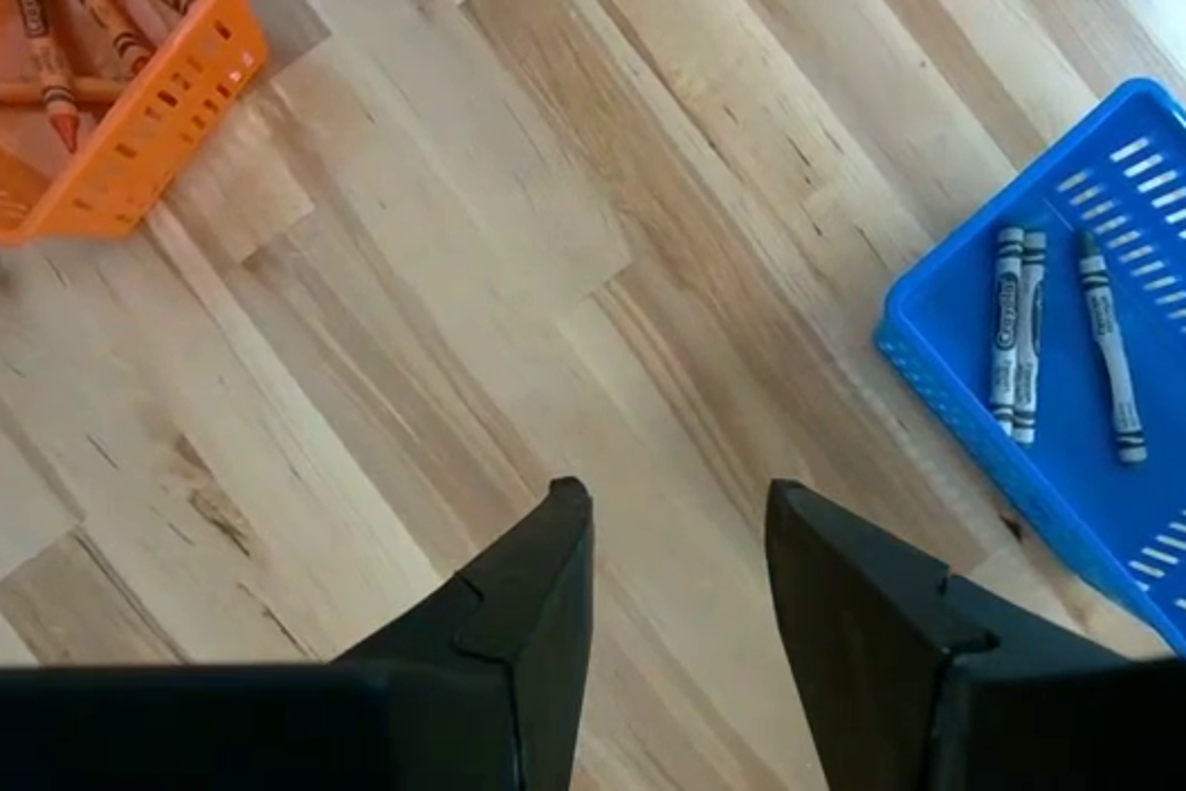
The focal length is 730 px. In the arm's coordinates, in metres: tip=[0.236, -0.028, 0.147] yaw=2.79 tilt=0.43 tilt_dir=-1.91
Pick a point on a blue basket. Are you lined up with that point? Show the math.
Blue basket: at (1148, 342)
Where the gripper would land: (655, 467)
Error right in the image ≈ 0.187 m
Error up in the image ≈ 0.046 m
Image right, in the arm's axes = (cos(yaw), sin(yaw)) = (cos(2.79), sin(2.79)) = (-0.939, 0.344)
Image up, in the arm's axes = (-sin(yaw), cos(yaw)) = (-0.344, -0.939)
Move = error right · image right + error up · image up = 0.187 · (-0.939, 0.344) + 0.046 · (-0.344, -0.939) = (-0.191, 0.021) m
New position = tip + move = (0.236, -0.028) + (-0.191, 0.021) = (0.045, -0.007) m
Length of the move = √((-0.191)² + 0.021²) = 0.192 m
Lined up (within 0.02 m)? 0.192 ≥ 0.02, so no
